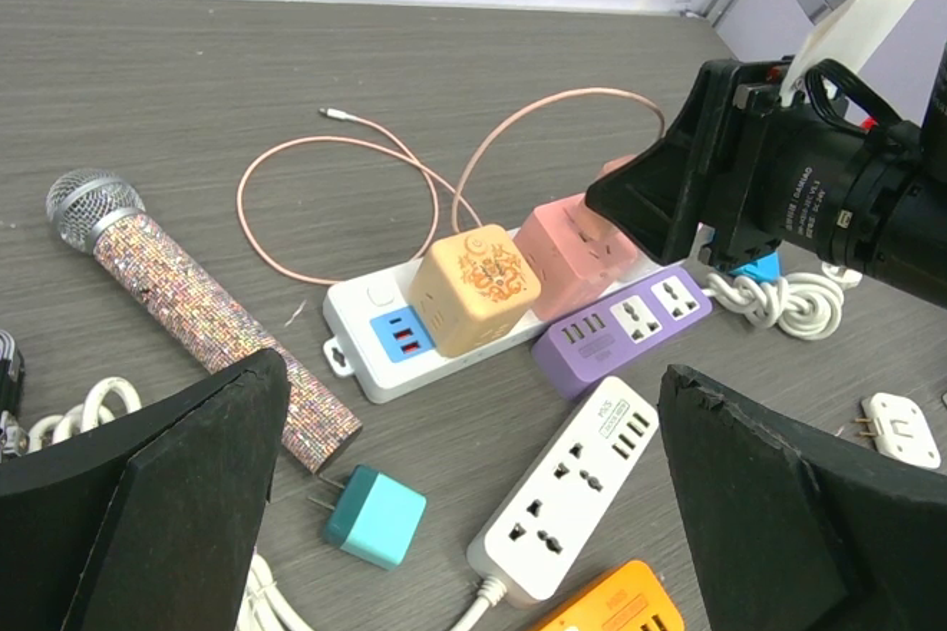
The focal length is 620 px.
From the camera's view, which side of the teal plug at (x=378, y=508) should you push, left or right, to slide it toward the white power strip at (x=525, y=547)?
=> Left
To keep clear of the teal plug, which way should the gripper head, right or left, from the camera's view?
=> Right
